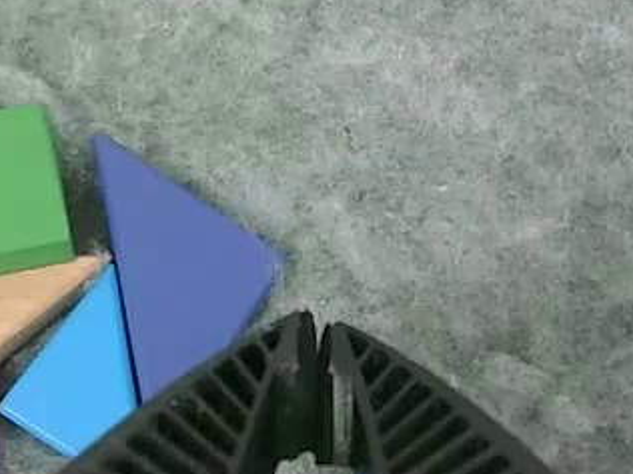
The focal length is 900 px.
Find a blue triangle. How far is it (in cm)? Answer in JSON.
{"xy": [195, 271], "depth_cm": 18.2}
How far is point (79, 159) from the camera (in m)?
0.192
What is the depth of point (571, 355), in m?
0.199
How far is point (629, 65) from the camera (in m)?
0.231
